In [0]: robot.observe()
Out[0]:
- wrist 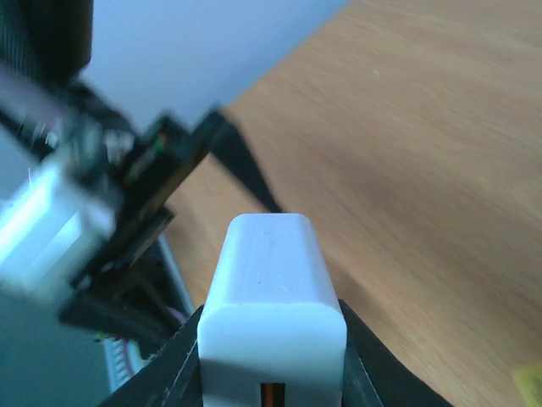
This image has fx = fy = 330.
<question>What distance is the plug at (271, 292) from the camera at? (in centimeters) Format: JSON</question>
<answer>{"value_cm": 6.8}</answer>
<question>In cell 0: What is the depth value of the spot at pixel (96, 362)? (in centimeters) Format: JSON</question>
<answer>{"value_cm": 42.7}</answer>
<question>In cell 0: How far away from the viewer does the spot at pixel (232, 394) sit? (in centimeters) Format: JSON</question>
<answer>{"value_cm": 5.1}</answer>
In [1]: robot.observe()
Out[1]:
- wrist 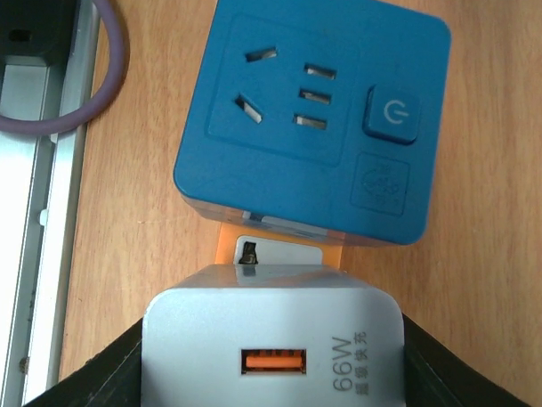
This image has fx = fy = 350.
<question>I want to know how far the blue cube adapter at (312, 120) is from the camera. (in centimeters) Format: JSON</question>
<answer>{"value_cm": 8.0}</answer>
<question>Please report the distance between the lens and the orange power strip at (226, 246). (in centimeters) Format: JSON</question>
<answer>{"value_cm": 13.8}</answer>
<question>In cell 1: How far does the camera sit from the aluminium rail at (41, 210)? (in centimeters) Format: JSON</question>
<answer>{"value_cm": 16.5}</answer>
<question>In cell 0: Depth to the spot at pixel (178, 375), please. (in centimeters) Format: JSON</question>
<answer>{"value_cm": 5.9}</answer>
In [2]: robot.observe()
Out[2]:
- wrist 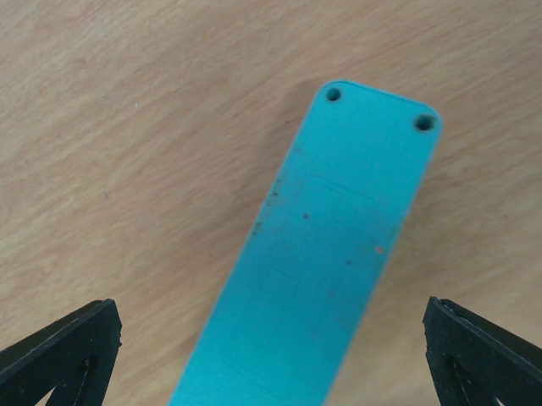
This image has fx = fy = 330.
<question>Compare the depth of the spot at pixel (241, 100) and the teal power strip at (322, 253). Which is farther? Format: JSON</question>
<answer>{"value": "spot at pixel (241, 100)"}</answer>
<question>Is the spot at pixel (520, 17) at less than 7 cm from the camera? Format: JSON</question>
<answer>{"value": false}</answer>
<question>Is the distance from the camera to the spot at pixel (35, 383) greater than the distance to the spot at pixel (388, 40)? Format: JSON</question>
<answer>{"value": false}</answer>
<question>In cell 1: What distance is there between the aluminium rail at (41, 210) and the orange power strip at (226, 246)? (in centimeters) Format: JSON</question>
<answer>{"value_cm": 9.7}</answer>
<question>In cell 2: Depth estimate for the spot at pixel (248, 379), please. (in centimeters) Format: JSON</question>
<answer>{"value_cm": 11.5}</answer>
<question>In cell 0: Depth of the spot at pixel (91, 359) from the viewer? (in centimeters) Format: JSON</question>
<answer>{"value_cm": 43.4}</answer>
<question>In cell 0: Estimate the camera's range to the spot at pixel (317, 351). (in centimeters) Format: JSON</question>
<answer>{"value_cm": 6.3}</answer>
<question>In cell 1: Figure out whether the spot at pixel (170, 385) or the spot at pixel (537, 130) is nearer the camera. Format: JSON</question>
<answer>{"value": "spot at pixel (170, 385)"}</answer>
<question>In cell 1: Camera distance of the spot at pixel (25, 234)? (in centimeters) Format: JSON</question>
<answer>{"value_cm": 16.2}</answer>
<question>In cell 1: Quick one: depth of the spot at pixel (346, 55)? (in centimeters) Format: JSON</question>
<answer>{"value_cm": 8.2}</answer>
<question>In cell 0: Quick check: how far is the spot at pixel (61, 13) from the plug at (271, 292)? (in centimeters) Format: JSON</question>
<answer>{"value_cm": 16.6}</answer>
